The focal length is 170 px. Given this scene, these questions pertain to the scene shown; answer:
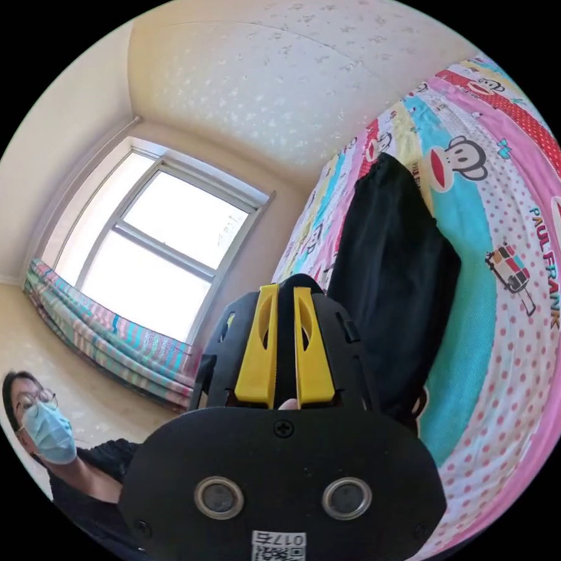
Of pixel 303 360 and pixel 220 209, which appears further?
pixel 220 209

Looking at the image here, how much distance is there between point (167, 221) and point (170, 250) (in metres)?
0.31

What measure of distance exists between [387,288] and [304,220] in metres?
0.84

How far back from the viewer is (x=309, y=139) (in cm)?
109.8

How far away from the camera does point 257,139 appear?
124.0cm

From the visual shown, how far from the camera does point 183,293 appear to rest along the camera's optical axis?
131.0 cm

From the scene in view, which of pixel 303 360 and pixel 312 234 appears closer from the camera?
pixel 303 360

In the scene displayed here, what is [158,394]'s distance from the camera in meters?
0.81

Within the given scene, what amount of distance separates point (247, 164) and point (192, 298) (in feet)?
4.33

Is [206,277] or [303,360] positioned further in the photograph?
[206,277]

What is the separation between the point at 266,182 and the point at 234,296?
3.538 ft

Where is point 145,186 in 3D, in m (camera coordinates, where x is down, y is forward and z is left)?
(-0.952, 1.303, 1.329)

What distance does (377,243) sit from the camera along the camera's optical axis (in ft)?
1.05

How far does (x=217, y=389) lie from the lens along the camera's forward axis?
2.25 inches

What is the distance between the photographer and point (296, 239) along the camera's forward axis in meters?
0.97

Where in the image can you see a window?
[164,244]

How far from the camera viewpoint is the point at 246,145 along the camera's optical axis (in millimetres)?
1336

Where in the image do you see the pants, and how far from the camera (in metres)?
[389, 281], 0.254 metres

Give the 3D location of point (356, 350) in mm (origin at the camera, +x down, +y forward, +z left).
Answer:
(31, 71, -35)
